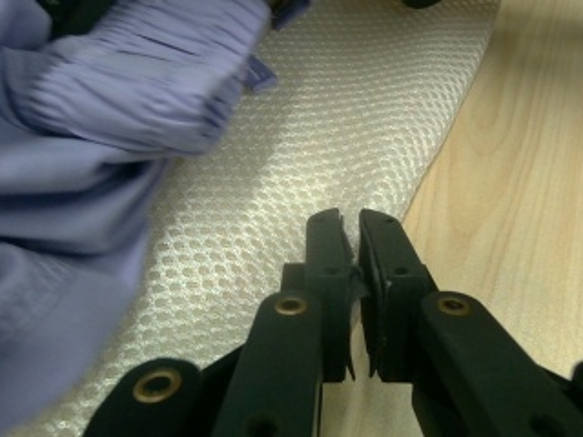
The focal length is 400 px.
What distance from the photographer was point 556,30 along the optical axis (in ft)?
0.60

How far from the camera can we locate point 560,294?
12.0cm

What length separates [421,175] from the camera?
0.403 ft

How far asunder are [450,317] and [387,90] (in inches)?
3.90

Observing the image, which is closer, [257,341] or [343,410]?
[257,341]

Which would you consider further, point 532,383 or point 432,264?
point 432,264

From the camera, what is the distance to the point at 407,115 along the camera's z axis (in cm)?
13.1

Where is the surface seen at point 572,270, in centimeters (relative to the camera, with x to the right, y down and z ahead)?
(9.3, 1.7, 12.5)

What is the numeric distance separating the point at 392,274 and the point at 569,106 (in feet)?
0.47

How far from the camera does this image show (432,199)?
0.417ft

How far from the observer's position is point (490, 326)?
61 millimetres

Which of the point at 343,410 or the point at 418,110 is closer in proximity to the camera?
the point at 343,410

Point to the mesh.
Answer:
[308,137]

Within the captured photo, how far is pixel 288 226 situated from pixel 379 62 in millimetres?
88

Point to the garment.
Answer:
(35,182)

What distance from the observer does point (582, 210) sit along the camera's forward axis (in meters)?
0.14

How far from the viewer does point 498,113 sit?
0.503ft

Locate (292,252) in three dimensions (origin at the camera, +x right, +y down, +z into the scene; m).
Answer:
(0.000, 0.008, 0.098)

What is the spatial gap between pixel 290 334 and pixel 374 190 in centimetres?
5.8
